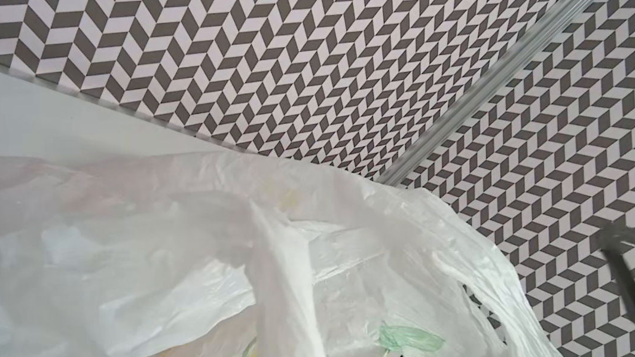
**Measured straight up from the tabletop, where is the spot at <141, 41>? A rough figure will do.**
Measured up from the tabletop, the spot at <141, 41> is at 3 inches.

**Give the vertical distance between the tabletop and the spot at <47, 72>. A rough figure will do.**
Relative to the tabletop, the height of the spot at <47, 72> is 0 inches.

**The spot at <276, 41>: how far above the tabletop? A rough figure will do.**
Measured up from the tabletop, the spot at <276, 41> is at 6 inches.

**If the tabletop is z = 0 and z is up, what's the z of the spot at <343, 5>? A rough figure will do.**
Relative to the tabletop, the height of the spot at <343, 5> is 10 inches.

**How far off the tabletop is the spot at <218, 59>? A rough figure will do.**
The spot at <218, 59> is 4 inches above the tabletop.

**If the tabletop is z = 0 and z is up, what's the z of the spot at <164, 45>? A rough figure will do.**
Measured up from the tabletop, the spot at <164, 45> is at 3 inches.

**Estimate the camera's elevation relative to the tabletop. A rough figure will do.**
The lens's height over the tabletop is 13 inches.

